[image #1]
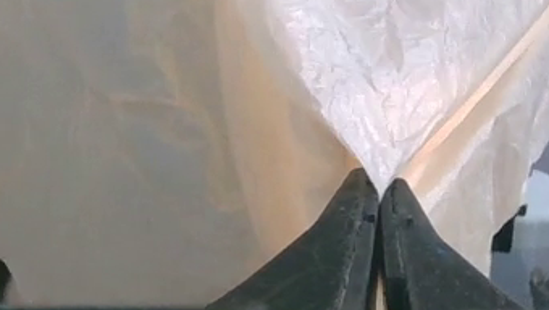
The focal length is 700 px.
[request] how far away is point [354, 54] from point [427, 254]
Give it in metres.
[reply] Around 0.069 metres, point to point.
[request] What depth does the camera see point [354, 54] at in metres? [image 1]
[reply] Maybe 0.152 metres.
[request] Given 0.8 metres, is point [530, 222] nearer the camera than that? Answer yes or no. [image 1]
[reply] yes
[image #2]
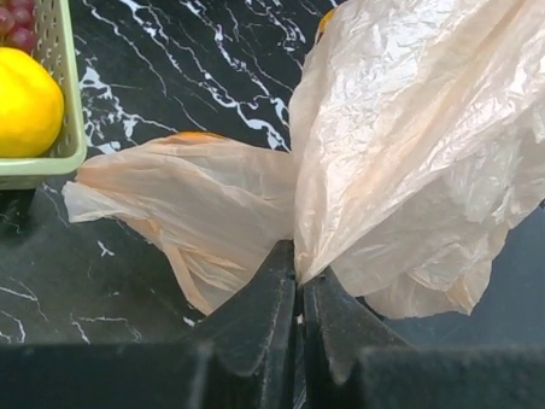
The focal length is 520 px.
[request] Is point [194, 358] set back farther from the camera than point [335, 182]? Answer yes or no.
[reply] no
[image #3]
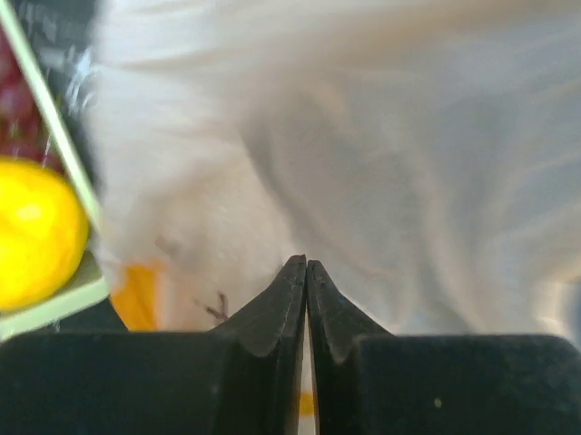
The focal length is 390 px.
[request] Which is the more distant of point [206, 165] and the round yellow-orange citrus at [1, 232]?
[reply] Farther: point [206, 165]
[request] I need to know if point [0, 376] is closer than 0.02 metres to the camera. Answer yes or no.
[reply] no
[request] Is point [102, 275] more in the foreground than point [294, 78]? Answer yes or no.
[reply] yes
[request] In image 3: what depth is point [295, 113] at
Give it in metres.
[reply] 0.280 metres or so.
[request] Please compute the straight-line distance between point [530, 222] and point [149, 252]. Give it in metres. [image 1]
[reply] Roughly 0.507 metres in a straight line.
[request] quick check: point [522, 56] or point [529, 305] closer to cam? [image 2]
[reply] Point [522, 56] is the nearer one.
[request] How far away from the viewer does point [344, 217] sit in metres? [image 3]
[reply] It's roughly 0.291 metres from the lens.
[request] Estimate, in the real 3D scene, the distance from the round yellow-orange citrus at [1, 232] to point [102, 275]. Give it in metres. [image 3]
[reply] Looks like 0.051 metres.
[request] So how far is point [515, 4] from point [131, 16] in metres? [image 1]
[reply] About 0.103 metres apart.
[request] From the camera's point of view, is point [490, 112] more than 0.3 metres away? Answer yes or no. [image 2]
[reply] no
